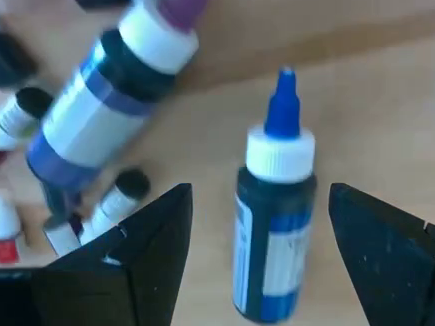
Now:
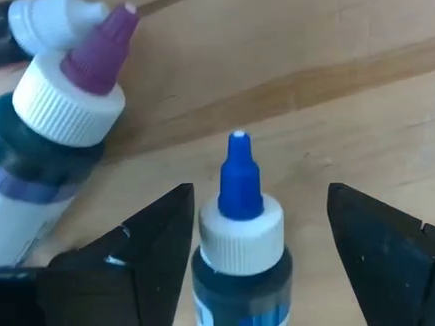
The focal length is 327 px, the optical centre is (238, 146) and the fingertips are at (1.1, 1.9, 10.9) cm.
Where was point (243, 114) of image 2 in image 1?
[288, 62]
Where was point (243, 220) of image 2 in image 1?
[283, 140]
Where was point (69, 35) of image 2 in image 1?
out of view
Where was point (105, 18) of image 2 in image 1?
out of view
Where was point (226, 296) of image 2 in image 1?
[263, 195]
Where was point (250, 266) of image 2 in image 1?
[284, 175]
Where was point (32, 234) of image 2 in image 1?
[115, 143]
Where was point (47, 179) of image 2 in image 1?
[138, 95]
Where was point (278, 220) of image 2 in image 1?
[310, 147]
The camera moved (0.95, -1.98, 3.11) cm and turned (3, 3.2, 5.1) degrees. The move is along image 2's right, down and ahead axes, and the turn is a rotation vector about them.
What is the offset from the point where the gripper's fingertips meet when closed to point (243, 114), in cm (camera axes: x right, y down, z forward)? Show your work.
In image 1: (288, 62)
Lens distortion: small
Without the rotation = (288, 62) rotated by (-3, -3.2, -5.1) degrees = (262, 77)
Shift in y = 77 − 114 = -37 px
Pixels from centre = 77 − 146 = -69 px
Depth = (focal length × move down − pixels from centre × move ahead) ÷ shift = (327 × (-1.98) − (-69) × 3.11) ÷ (-37) = (-647.46 − (-214.59)) ÷ (-37) = -432.87 ÷ (-37) = 11.7 cm
Right of the camera = (x − centre x) × depth ÷ focal length = (243 − 238) × 11.7 ÷ 327 = 0.2 cm
Down from the camera = (y − centre y) × depth ÷ focal length = (114 − 146) × 11.7 ÷ 327 = -1.1 cm
From the fingertips = (right, down, depth) − fingertips = (0.2, -1.1, 11.7) − (1.1, 1.9, 10.9) = (-0.9, -3.0, 0.8) cm
Is that point where the fingertips would close? no
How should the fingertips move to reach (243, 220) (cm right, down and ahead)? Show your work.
In image 1: (283, 140)
Lens distortion: small
Without the rotation = (283, 140) rotated by (-3, -3.2, -5.1) degrees = (265, 154)
Shift in y = 154 − 220 = -66 px
Pixels from centre = 154 − 146 = 8 px
Depth = (focal length × move down − pixels from centre × move ahead) ÷ shift = (327 × (-1.98) − 8 × 3.11) ÷ (-66) = (-647.46 − 24.88) ÷ (-66) = -672.34 ÷ (-66) = 10.2 cm
Right of the camera = (x − centre x) × depth ÷ focal length = (243 − 238) × 10.2 ÷ 327 = 0.2 cm
Down from the camera = (y − centre y) × depth ÷ focal length = (220 − 146) × 10.2 ÷ 327 = 2.3 cm
From the fingertips = (right, down, depth) − fingertips = (0.2, 2.3, 10.2) − (1.1, 1.9, 10.9) = (-0.9, 0.4, -0.7) cm
Is that point where the fingertips would close? yes
